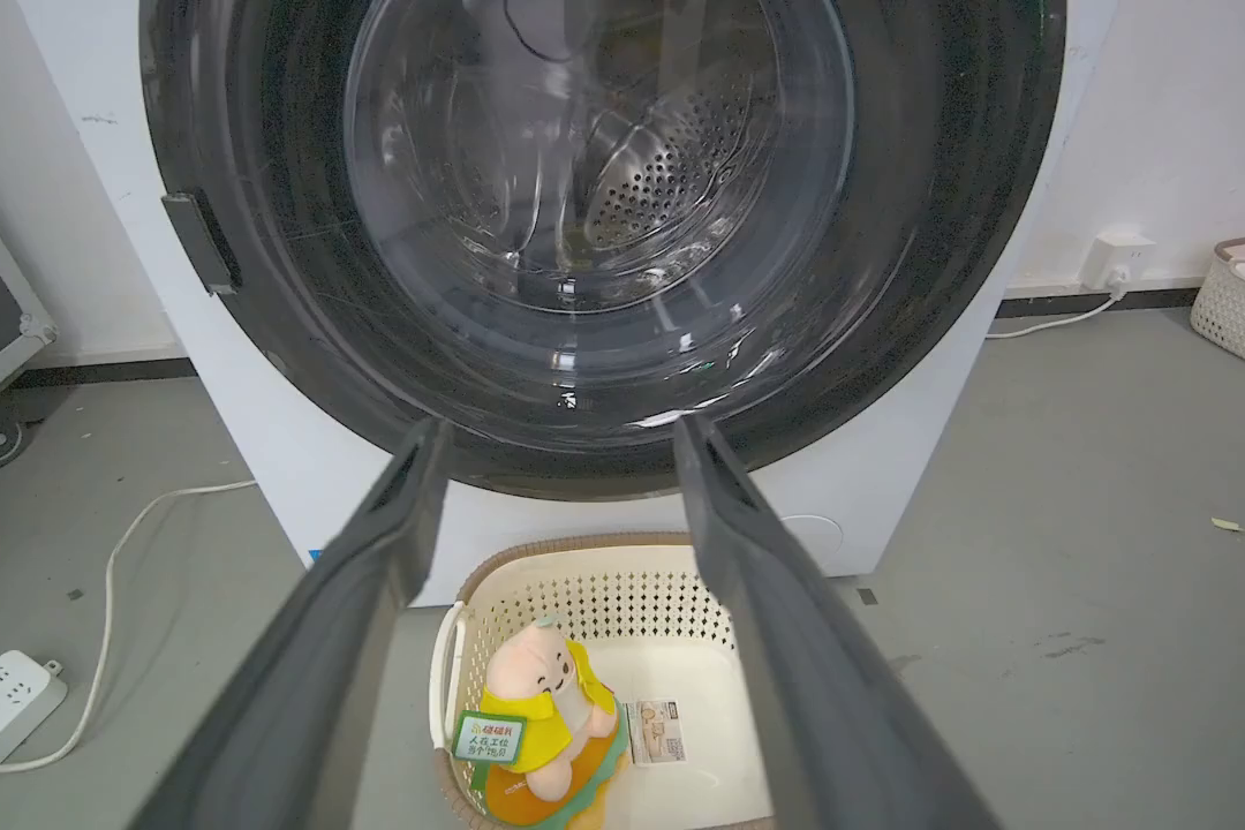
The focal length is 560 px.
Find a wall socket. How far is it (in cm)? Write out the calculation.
Location: (1122, 249)
Edges: (1103, 289), (1129, 232)
Span in the image = sqrt((1129 - 1103)^2 + (289 - 232)^2) = 63 px
Actual span: about 10.5 cm
Distance from the camera = focal length * actual span / span in the image = 560 * 10.5 / 63 = 93.3 cm
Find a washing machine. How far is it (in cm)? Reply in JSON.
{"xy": [543, 220], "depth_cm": 41.1}
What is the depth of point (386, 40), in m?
0.311
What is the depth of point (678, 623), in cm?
58.1
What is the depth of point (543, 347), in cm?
44.7
